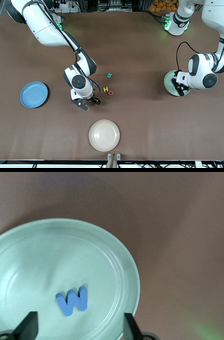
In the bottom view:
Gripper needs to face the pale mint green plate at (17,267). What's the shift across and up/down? Getting the TCP in line with the pale mint green plate at (17,267) takes 6.9 centimetres left and 5.3 centimetres up.
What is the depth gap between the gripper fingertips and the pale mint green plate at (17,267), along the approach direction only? In the gripper's forward direction, the gap from the tips to the pale mint green plate at (17,267) measures 1.9 centimetres.
